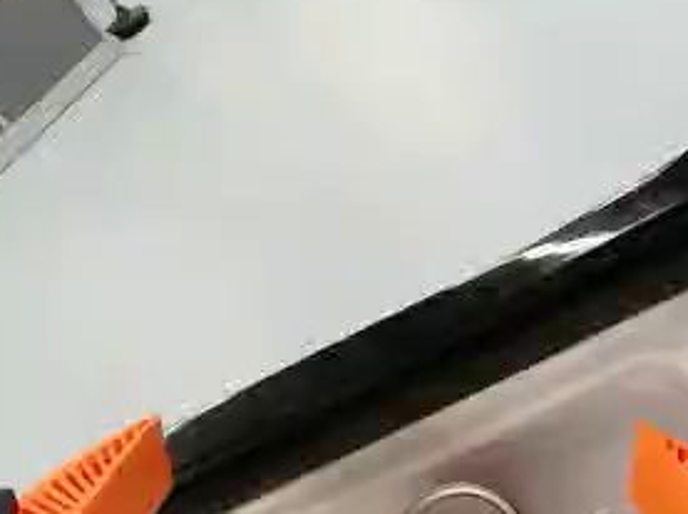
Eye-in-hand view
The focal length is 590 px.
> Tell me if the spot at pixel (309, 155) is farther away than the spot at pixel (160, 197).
No
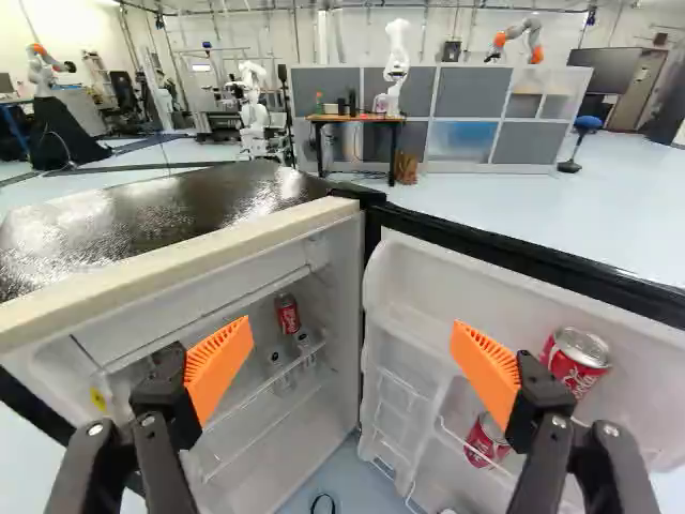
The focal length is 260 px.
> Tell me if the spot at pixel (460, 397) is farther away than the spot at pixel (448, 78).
No
